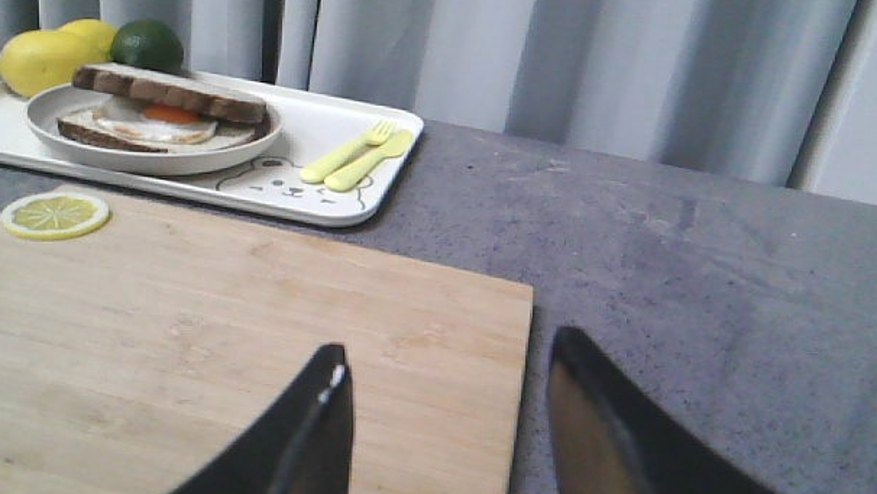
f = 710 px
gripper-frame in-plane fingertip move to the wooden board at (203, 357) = 12.1 centimetres to the left / 12.6 centimetres down
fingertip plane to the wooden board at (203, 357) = 20.0 centimetres
